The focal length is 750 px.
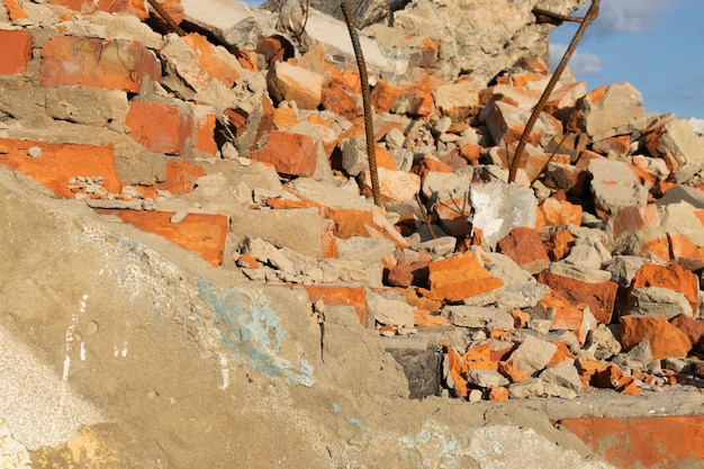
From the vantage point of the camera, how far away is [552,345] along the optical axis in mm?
3080

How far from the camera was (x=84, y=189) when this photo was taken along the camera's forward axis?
2926 mm

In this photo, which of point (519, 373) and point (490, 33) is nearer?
point (519, 373)

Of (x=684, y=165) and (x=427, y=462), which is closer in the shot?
(x=427, y=462)

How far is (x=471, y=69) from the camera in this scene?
33.1ft

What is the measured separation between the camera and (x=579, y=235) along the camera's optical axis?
5602 millimetres

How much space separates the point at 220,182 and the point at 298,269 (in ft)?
2.27

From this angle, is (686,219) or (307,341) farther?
(686,219)

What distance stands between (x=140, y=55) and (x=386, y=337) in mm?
1713

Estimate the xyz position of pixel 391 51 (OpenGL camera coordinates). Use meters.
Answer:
(0.48, 2.19, -9.03)

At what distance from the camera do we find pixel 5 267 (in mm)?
2375

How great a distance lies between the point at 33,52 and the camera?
128 inches

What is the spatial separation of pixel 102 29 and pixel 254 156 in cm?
99

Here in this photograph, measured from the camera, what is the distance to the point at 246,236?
3170 millimetres

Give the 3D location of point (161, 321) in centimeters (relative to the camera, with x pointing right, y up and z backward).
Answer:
(-61, -28, -243)

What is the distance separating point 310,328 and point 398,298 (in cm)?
106

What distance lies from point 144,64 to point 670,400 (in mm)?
2670

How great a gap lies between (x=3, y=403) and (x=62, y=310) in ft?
1.04

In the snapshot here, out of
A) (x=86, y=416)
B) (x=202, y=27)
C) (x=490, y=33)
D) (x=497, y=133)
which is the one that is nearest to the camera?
(x=86, y=416)

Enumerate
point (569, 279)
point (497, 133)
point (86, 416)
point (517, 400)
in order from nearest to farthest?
point (86, 416)
point (517, 400)
point (569, 279)
point (497, 133)

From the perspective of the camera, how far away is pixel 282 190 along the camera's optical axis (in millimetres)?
3902

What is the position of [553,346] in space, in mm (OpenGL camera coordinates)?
(822, -458, -3074)

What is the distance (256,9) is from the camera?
25.2 ft
